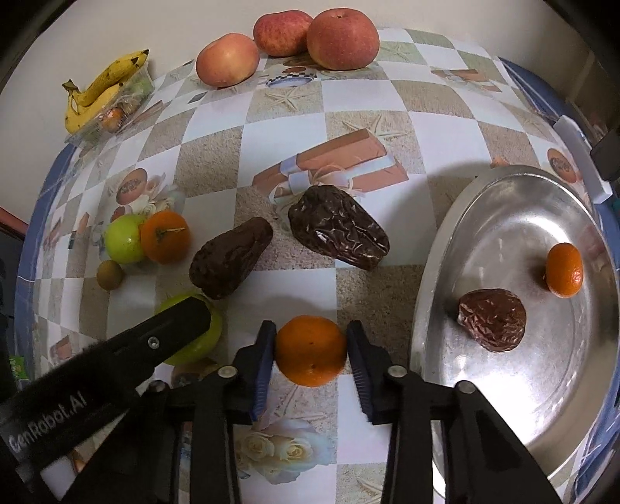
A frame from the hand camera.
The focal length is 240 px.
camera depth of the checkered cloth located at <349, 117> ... 0.152 m.
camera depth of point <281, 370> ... 0.108 m.
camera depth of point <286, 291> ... 0.136 m.
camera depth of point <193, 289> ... 0.145 m.
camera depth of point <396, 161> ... 0.140 m.
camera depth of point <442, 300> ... 0.109 m.
